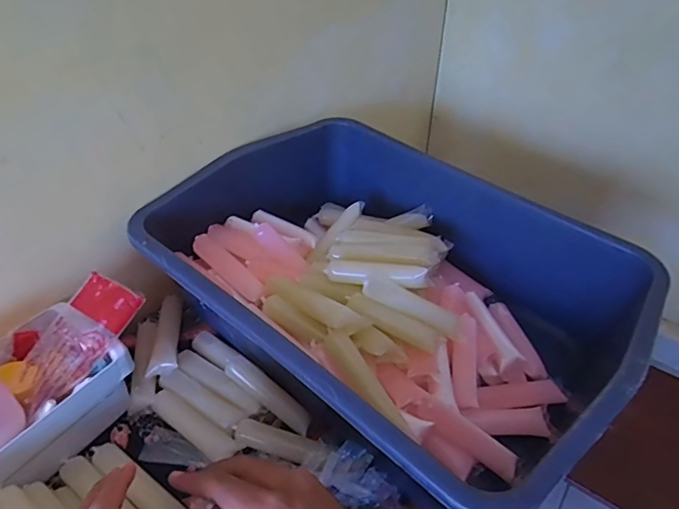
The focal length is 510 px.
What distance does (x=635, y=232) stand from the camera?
3.010 feet

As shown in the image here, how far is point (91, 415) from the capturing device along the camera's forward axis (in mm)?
500

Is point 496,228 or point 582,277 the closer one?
point 582,277

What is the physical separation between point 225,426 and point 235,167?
31.2cm

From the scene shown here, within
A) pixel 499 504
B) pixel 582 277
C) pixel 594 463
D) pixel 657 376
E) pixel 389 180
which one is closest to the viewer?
pixel 499 504

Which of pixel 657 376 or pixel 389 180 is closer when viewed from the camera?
pixel 389 180

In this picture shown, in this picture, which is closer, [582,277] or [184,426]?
[184,426]

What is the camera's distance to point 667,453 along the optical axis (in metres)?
0.886

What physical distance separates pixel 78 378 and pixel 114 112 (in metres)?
0.262

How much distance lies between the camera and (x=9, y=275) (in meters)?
0.474

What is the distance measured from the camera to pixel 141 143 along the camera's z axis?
21.28 inches

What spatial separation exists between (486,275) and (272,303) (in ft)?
0.994

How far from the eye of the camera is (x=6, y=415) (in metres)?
0.436

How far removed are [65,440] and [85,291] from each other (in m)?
0.141

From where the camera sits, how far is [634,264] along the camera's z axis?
506mm

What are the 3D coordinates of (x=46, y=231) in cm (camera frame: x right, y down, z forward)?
(-28.1, -2.2, 48.4)

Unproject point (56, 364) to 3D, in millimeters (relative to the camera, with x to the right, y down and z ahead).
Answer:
(-262, 102, 469)

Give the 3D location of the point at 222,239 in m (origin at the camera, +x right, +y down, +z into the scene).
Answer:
(-0.142, -0.019, 0.613)

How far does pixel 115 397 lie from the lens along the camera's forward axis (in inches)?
20.44

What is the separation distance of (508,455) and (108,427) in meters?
0.397

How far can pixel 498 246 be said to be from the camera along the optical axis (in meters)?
0.638

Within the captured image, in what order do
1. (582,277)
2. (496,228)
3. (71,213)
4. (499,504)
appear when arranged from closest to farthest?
1. (499,504)
2. (71,213)
3. (582,277)
4. (496,228)

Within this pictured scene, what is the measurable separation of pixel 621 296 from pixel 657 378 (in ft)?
1.990
